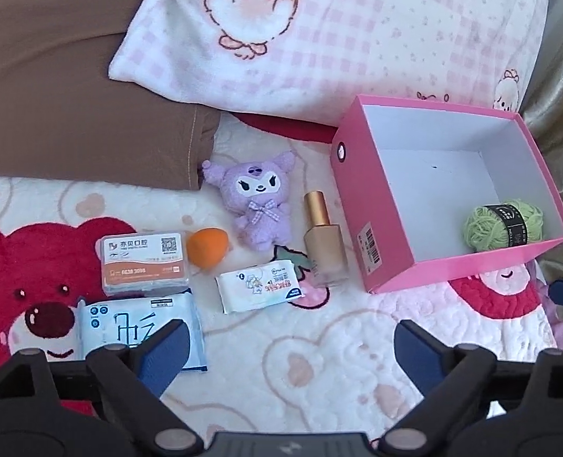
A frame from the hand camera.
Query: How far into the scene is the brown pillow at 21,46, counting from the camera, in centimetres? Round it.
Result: Approximately 31 centimetres.
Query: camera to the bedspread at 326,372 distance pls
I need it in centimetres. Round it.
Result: I'd estimate 39 centimetres.
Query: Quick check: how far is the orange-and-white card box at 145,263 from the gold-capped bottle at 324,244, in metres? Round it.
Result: Around 0.19 metres, point to point.
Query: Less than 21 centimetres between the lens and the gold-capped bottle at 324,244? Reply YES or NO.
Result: NO
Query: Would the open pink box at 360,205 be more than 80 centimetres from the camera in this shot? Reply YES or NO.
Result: NO
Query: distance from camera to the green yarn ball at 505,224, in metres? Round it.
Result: It's 0.44 metres away.
